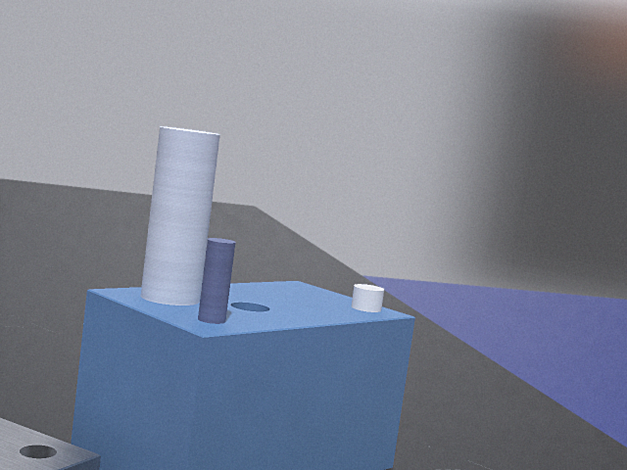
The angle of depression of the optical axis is 7 deg.
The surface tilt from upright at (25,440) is 90 deg.
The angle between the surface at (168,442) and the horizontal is 90 deg.
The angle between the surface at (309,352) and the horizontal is 90 deg.
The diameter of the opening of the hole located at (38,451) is 12 millimetres.
